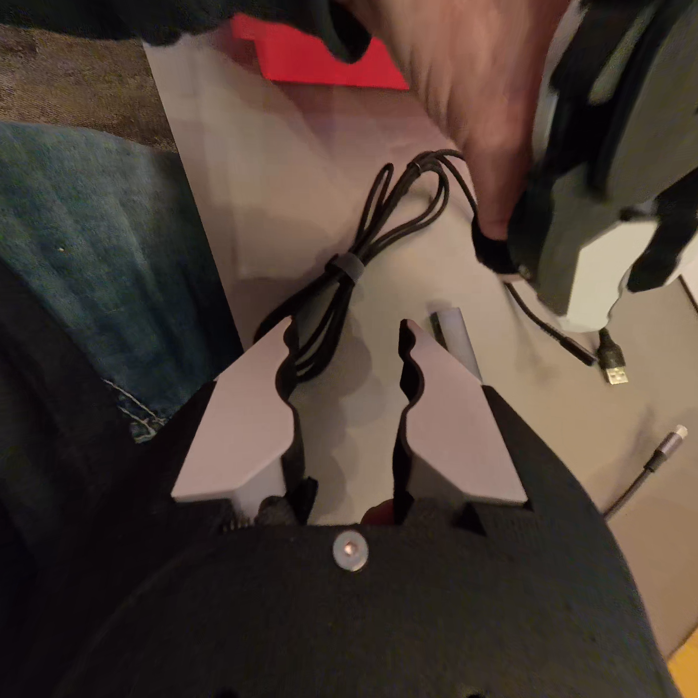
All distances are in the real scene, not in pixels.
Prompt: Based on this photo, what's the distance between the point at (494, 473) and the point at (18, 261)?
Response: 24.0 cm

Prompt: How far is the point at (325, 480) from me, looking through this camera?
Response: 16.6 cm

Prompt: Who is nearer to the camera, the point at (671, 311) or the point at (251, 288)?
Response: The point at (251, 288)

